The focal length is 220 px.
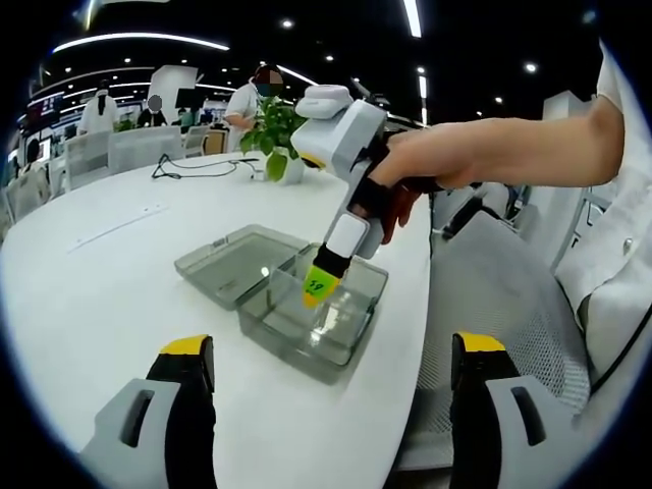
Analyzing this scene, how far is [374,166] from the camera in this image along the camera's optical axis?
0.488 feet

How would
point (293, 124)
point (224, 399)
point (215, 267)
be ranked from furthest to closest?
1. point (293, 124)
2. point (215, 267)
3. point (224, 399)

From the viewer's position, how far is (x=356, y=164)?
149 millimetres

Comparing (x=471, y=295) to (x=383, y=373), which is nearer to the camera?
(x=383, y=373)

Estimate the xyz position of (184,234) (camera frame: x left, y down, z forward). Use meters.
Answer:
(0.263, -0.015, 0.323)

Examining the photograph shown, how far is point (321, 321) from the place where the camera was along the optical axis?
0.239 metres

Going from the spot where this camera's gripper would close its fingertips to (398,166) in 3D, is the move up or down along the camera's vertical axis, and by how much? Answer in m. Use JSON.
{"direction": "up", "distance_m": 0.113}

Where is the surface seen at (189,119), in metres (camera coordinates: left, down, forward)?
(2.328, -2.047, 2.542)

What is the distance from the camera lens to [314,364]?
0.186 m

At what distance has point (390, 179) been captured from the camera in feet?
0.475

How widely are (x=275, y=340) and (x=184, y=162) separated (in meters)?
1.032

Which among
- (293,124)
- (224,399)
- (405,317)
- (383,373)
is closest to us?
(224,399)

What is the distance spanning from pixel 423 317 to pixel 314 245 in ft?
0.621

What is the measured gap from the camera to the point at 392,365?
199mm

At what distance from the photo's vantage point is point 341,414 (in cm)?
14.4

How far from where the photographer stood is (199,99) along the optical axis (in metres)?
2.507

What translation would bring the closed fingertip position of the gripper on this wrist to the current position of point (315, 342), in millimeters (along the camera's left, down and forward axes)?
(20, 47, 95)

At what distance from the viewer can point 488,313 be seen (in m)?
0.206

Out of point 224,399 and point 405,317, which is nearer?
point 224,399

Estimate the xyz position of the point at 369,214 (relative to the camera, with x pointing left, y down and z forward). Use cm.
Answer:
(-2.8, -2.1, 15.4)

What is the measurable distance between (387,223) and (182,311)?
0.797 ft

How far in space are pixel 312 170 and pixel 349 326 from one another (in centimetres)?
92.1

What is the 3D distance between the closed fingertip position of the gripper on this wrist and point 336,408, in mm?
93

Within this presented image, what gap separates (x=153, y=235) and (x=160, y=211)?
11.7 centimetres

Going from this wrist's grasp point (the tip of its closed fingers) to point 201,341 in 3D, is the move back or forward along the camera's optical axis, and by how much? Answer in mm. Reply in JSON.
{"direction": "back", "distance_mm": 35}

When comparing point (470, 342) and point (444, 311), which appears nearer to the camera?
point (470, 342)

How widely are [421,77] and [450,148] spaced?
4.808 metres
